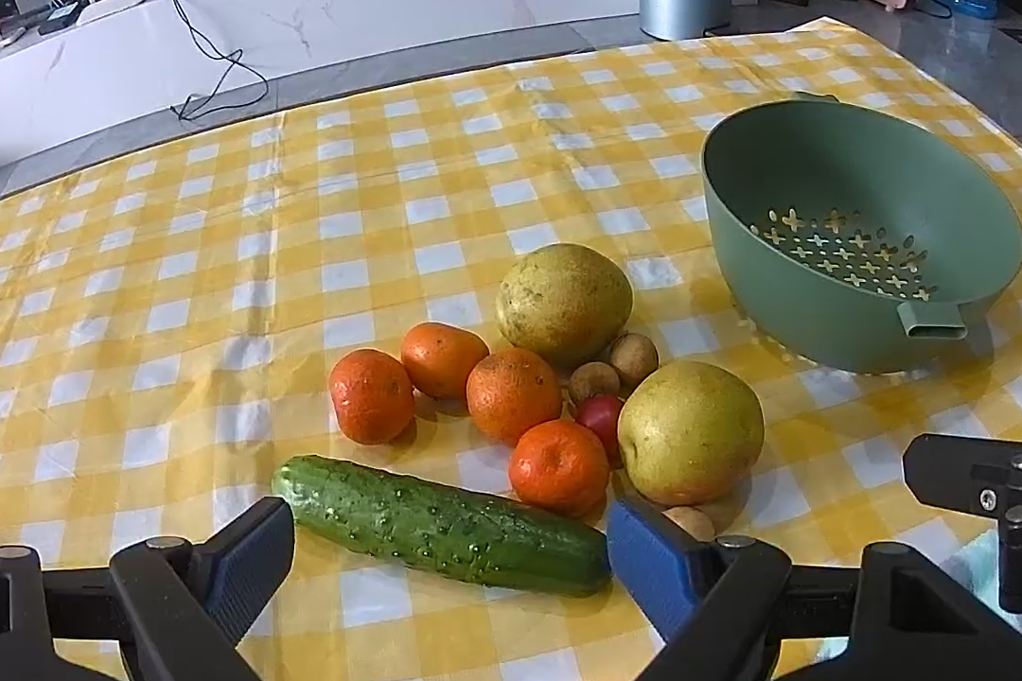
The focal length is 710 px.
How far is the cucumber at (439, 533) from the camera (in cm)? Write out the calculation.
Actual size ≈ 3.5 cm
Edges: (431, 570), (451, 487)
Size in pixels = sqrt((451 - 431)^2 + (570 - 487)^2) = 85 px
Distance from the camera = focal length * actual size / size in pixels = 710 * 3.5 / 85 = 29.2 cm
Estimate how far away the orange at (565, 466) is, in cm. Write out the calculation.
Actual size ≈ 4.3 cm
Edges: (513, 453), (609, 478)
Size in pixels = sqrt((609 - 513)^2 + (478 - 453)^2) = 99 px
Distance from the camera = focal length * actual size / size in pixels = 710 * 4.3 / 99 = 30.8 cm
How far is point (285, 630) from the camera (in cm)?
28.6
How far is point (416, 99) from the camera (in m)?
0.620
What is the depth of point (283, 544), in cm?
13.1
